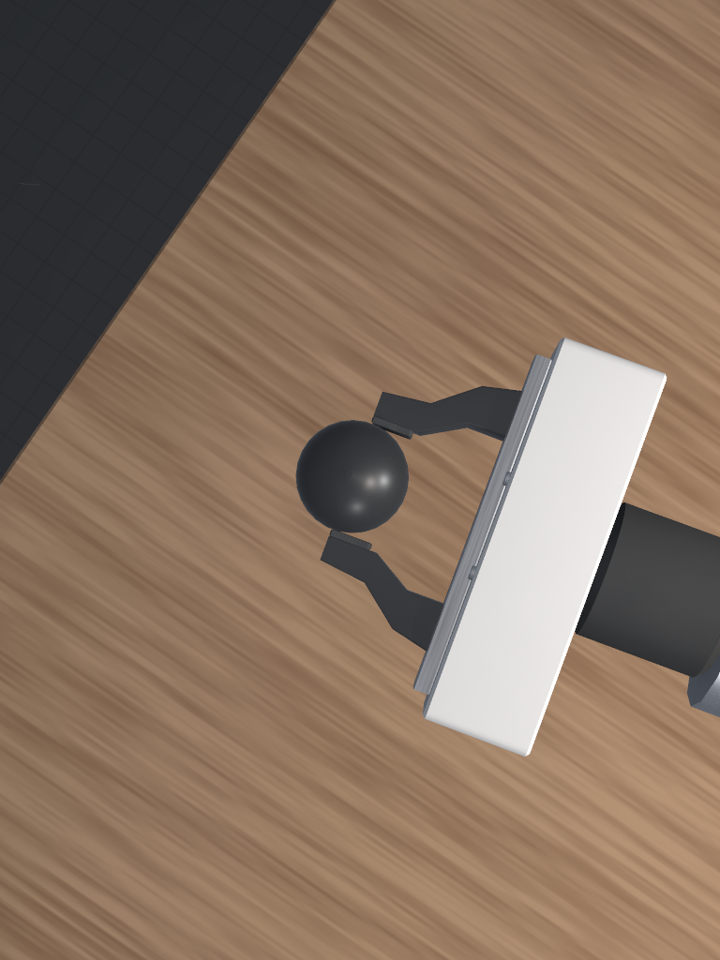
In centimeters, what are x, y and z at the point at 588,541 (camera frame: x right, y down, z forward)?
(7.6, 2.1, 51.3)

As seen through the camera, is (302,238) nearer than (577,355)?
No

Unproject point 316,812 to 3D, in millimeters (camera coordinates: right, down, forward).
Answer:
(-23, 178, 825)

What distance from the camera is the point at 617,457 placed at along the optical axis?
0.514m

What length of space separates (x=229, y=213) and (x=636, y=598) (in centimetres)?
41.1

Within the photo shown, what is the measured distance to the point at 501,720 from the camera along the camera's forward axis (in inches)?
20.14

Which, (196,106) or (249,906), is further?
(196,106)

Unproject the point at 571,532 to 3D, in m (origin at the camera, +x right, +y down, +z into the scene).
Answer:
(0.071, 0.017, 0.514)

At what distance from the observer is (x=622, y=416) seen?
51.5 cm

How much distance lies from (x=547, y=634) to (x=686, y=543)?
57mm

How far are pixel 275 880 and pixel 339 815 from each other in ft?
0.161

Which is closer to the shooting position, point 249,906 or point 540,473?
point 540,473

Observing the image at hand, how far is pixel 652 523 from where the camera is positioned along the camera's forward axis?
52.2cm

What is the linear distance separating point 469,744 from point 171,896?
179 mm

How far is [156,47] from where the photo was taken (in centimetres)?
158.3

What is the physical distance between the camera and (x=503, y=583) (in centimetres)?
51.4

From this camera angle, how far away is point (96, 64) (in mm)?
1582

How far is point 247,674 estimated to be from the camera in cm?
82.9

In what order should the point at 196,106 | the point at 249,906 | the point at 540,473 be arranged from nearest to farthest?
the point at 540,473 < the point at 249,906 < the point at 196,106

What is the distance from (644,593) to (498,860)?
0.355 meters

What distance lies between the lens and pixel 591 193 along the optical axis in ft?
2.758

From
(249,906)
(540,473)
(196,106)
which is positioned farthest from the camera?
(196,106)

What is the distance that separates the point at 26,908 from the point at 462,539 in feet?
1.005
